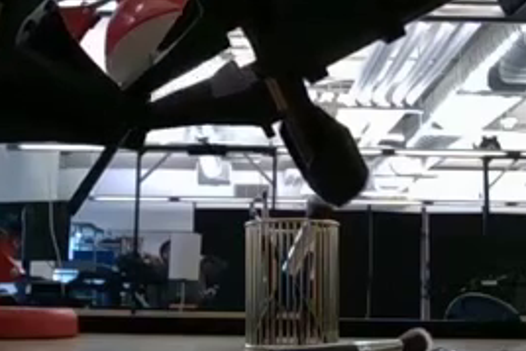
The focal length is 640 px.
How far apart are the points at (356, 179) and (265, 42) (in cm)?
8.6
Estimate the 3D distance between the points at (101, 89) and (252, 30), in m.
0.080
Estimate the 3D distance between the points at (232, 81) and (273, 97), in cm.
2.2
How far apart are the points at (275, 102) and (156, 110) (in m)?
0.060
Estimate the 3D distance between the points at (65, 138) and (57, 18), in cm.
5.6
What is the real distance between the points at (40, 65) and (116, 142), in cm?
5.4
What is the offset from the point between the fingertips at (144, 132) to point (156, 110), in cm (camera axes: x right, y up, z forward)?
0.6, 1.1, -0.1
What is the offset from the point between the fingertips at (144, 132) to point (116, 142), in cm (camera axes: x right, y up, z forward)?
-1.2, -0.6, -0.6
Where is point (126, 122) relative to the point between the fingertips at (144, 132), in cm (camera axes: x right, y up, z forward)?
-0.6, 0.2, -1.4
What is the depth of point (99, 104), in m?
0.295
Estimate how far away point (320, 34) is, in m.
0.299
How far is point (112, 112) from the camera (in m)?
0.299
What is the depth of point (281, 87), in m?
0.333
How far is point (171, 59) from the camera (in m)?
0.300
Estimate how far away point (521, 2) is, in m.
0.313
